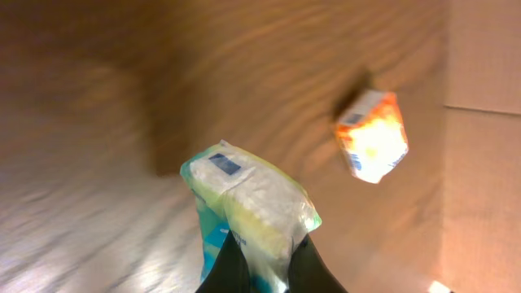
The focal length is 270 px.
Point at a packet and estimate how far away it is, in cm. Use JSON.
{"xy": [369, 131], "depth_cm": 22.8}
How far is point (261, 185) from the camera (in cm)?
8.9
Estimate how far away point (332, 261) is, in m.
0.286
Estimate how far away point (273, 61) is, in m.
0.187
